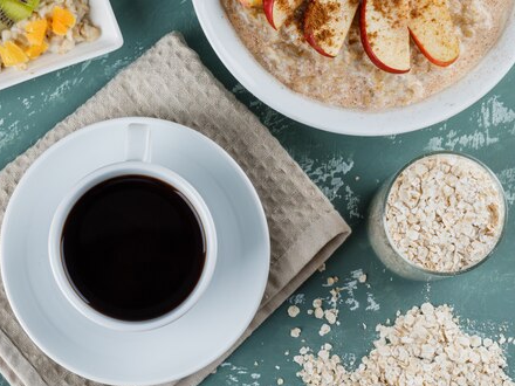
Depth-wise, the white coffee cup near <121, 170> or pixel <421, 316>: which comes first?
white coffee cup near <121, 170>

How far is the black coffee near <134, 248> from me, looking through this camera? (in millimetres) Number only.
642

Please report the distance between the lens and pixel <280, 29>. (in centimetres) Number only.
66.7

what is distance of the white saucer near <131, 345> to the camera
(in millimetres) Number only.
661

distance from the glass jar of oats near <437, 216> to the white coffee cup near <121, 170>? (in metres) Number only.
0.197

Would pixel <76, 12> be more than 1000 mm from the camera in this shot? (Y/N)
N

